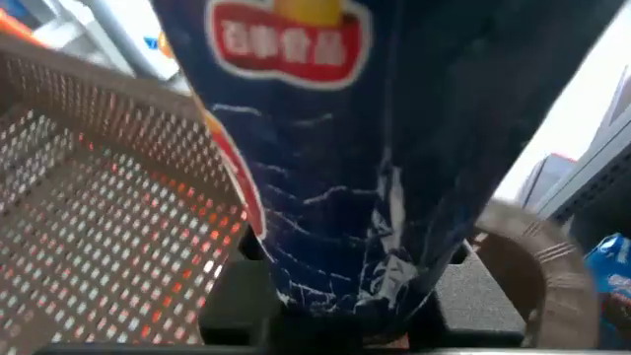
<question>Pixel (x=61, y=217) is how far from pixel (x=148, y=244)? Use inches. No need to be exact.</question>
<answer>4 in.</answer>
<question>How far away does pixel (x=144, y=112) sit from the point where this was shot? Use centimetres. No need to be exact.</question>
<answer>24 cm.</answer>
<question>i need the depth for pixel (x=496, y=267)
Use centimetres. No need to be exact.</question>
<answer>16 cm.</answer>
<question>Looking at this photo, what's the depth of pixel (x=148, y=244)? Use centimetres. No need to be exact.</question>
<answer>25 cm.</answer>
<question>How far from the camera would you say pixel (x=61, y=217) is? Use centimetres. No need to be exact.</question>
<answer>28 cm.</answer>
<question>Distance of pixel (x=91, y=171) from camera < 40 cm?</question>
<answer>Yep.</answer>
